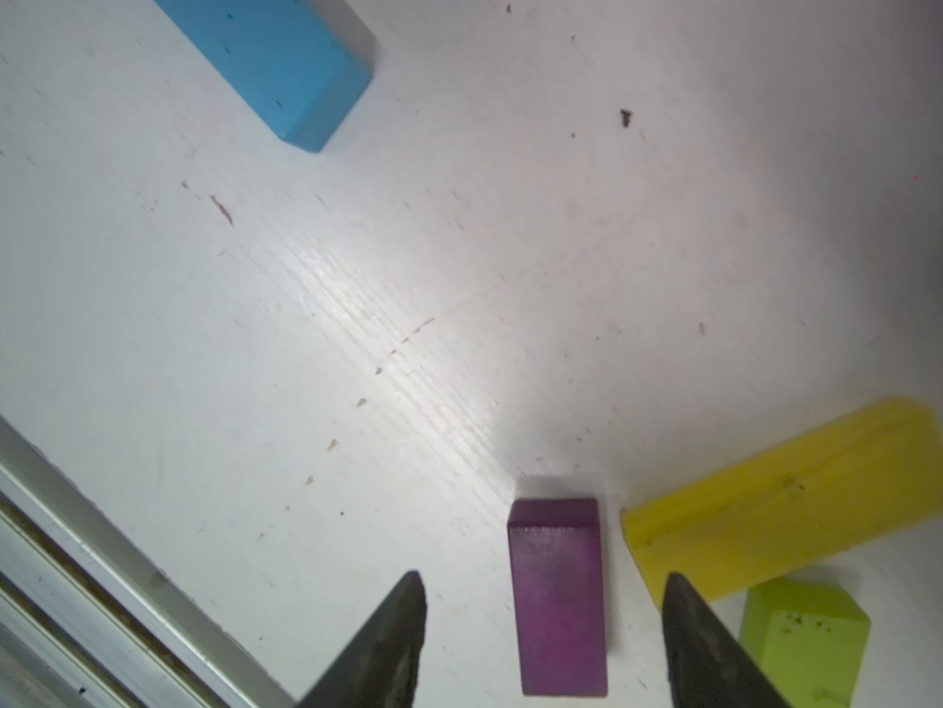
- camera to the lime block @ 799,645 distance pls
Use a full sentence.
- Looking through the camera, the lime block @ 799,645 is about 12.6 centimetres away.
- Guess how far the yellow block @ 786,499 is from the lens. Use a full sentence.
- Seen from the camera, the yellow block @ 786,499 lies at a depth of 11.7 centimetres.
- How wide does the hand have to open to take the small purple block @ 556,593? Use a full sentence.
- The small purple block @ 556,593 measures 2.8 centimetres across.
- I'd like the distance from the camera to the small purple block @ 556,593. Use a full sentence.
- Relative to the camera, the small purple block @ 556,593 sits at a depth of 12.8 centimetres.
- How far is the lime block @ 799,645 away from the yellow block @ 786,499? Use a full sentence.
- The actual distance between the lime block @ 799,645 and the yellow block @ 786,499 is close to 4.7 centimetres.
